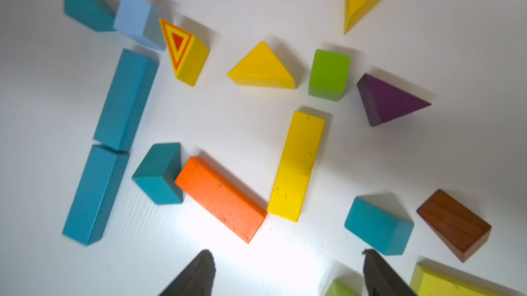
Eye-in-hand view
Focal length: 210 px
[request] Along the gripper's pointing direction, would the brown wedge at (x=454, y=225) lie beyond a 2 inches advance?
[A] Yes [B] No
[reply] A
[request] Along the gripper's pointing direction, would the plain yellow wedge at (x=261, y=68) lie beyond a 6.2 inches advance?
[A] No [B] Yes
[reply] A
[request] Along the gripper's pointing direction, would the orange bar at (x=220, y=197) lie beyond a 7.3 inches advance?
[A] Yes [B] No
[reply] B
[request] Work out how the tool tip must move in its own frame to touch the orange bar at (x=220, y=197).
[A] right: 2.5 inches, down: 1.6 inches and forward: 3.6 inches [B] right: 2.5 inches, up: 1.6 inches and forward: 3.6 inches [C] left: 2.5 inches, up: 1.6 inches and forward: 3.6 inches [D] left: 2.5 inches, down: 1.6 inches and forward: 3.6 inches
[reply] D
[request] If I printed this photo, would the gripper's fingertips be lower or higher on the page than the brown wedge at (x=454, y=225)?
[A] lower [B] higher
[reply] A
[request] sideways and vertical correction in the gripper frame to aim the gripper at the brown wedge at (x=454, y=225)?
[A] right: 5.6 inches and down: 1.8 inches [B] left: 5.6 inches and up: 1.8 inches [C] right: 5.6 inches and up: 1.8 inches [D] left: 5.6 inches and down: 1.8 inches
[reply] A
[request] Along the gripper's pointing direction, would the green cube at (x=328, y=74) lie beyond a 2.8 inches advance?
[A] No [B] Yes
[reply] B
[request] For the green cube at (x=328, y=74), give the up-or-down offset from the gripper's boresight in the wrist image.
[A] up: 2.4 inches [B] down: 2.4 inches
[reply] A
